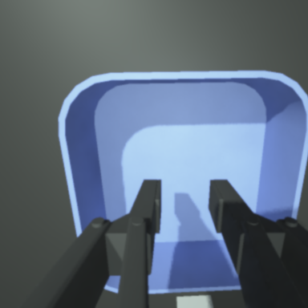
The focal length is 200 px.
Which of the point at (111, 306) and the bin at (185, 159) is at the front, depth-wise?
The bin at (185, 159), it seems.
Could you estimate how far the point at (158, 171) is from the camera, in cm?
Around 17 cm.
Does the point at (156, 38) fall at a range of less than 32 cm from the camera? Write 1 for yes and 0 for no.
1
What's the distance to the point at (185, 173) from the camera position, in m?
That's 0.17 m.
